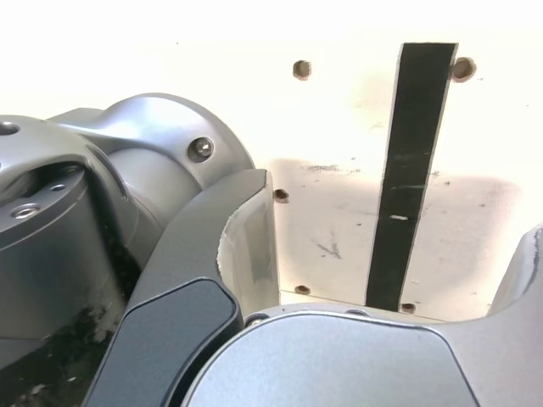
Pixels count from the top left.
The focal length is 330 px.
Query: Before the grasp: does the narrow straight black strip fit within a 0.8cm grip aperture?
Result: No
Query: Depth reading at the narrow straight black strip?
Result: 16.1cm.
